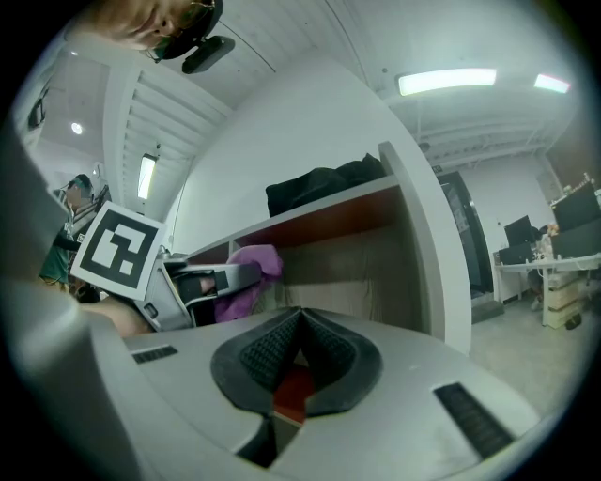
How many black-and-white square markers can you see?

I can see one black-and-white square marker.

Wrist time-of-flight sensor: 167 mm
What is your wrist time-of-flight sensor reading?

It is reading 167 mm.

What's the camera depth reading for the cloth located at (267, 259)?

Approximately 19.1 cm.

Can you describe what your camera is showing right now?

A fisheye view of a white room shows a gripper with black textured fingers in front of a shelf, another gripper-like device holding purple fabric, people at the left and top, and desks with monitors on the right.

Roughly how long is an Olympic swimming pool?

About 50 metres.

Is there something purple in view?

Yes, there is.

